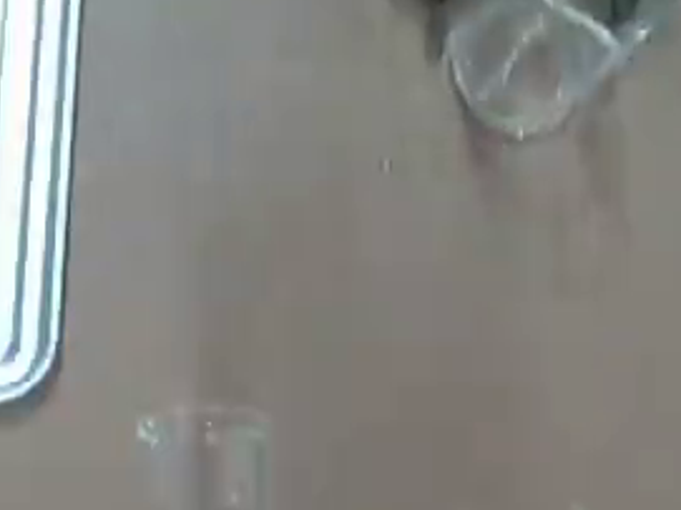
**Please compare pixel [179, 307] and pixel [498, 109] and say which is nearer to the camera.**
Pixel [179, 307], I think.

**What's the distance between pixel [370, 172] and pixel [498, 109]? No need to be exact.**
It's about 76 millimetres.

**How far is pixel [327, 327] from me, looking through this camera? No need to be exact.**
Somewhere near 442 millimetres.

